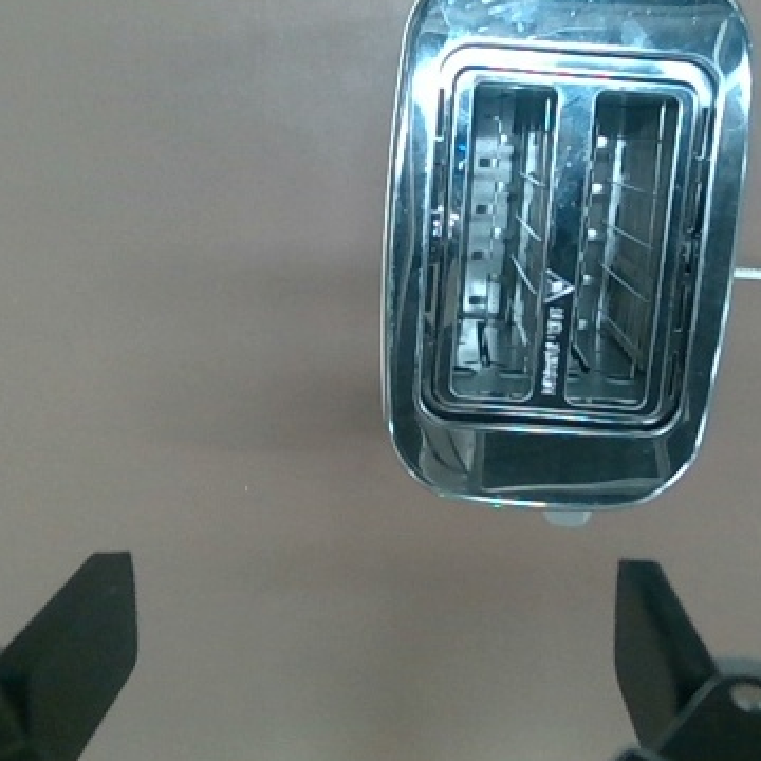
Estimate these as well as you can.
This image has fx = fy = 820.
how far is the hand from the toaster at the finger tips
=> 223 mm
